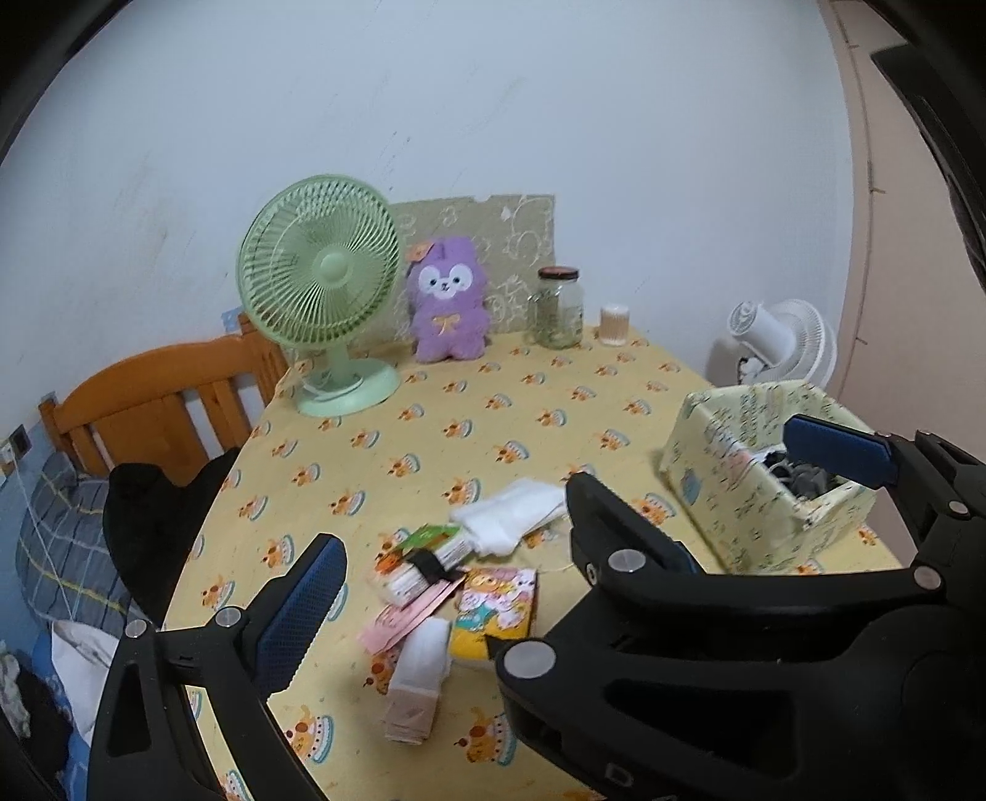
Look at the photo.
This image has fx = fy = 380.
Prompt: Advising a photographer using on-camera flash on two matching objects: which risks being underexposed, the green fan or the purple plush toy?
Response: the purple plush toy

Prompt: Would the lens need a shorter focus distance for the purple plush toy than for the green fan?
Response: no

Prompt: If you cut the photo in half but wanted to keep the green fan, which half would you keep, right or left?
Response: left

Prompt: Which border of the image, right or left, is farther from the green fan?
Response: right

